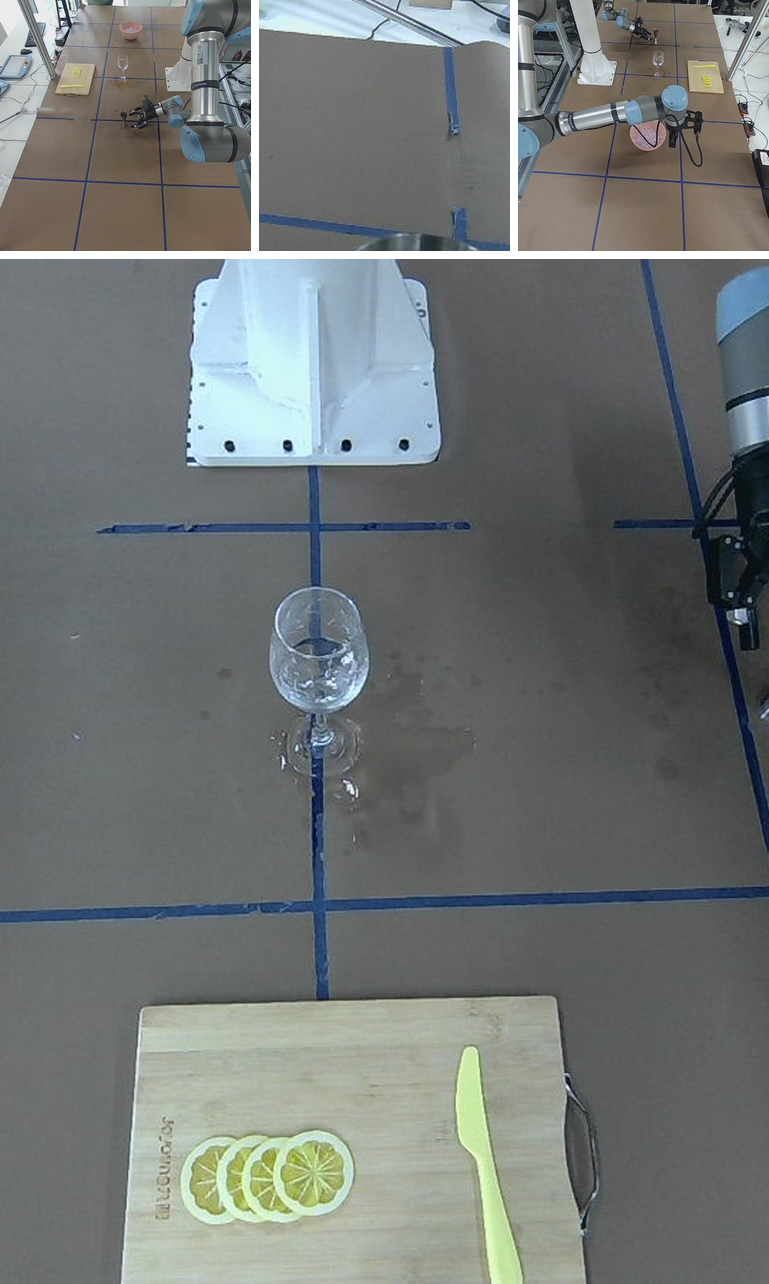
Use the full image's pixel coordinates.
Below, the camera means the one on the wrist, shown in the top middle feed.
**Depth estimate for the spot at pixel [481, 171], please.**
0.452m

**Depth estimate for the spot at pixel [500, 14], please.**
1.201m

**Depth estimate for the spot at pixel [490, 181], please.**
0.439m

